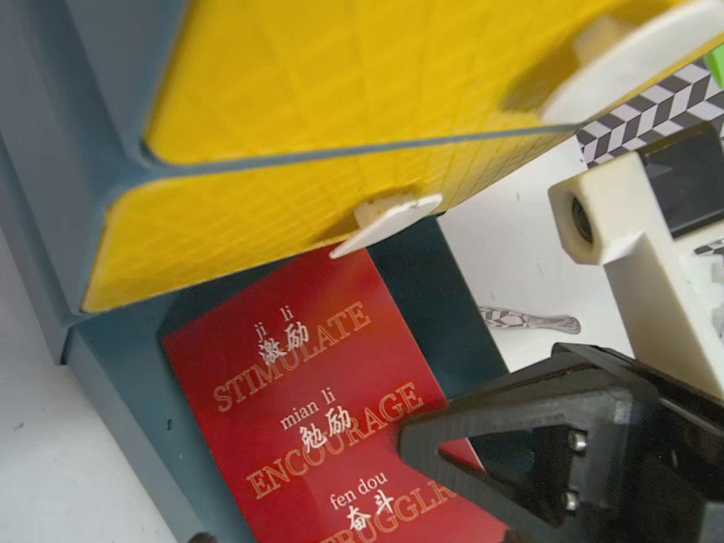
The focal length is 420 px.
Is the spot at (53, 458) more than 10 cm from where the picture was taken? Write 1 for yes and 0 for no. 1
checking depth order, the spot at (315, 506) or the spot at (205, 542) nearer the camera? The spot at (205, 542)
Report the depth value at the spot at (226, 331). About 17.9 cm
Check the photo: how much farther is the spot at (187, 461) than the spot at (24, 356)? About 2.9 cm
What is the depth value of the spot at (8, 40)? About 7.0 cm
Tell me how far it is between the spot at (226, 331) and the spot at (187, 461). About 6.4 cm
